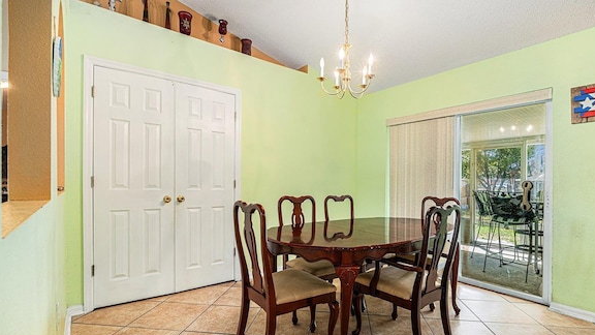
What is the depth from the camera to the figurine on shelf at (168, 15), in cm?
303.3
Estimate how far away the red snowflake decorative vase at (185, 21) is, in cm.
305.1
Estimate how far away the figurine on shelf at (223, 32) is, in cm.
335.9
